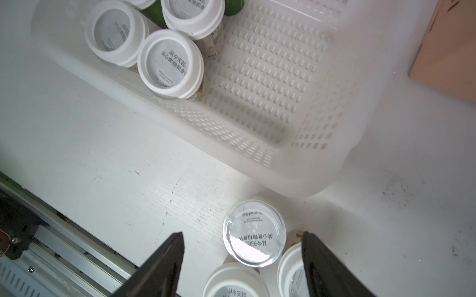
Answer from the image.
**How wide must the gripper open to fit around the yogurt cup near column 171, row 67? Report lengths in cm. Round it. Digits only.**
7

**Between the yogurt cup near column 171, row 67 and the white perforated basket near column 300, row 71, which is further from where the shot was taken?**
white perforated basket

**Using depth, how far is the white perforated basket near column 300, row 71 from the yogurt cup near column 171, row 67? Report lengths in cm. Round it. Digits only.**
18

